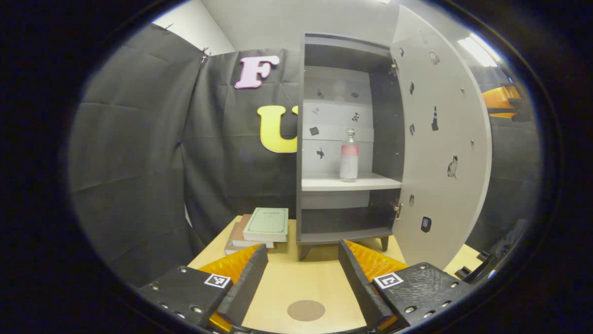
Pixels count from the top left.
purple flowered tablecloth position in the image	no purple flowered tablecloth in this image
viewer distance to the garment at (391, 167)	not visible
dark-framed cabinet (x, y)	(299, 133)
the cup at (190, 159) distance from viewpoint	cup not found
